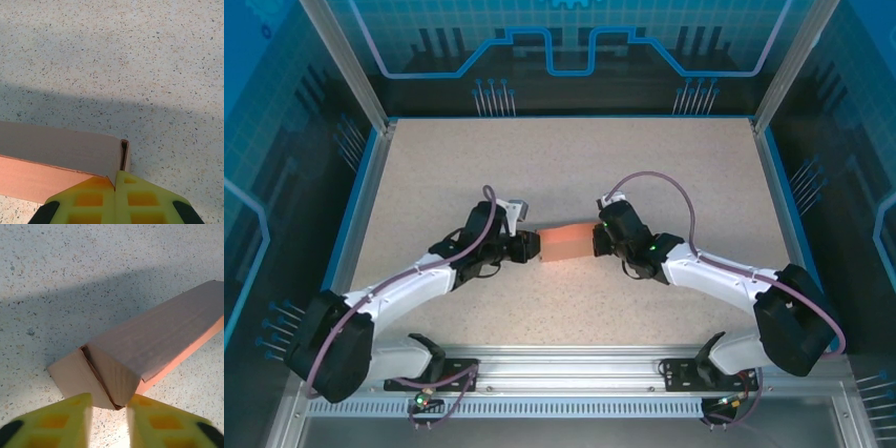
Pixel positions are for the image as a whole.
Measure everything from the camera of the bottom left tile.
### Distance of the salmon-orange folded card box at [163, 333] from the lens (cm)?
approx. 10.6 centimeters

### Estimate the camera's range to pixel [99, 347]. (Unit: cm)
approx. 9.3 centimeters

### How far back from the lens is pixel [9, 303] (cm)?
approx. 17.8 centimeters

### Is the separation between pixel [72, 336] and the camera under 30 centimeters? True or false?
true

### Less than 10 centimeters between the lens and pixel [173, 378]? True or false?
false

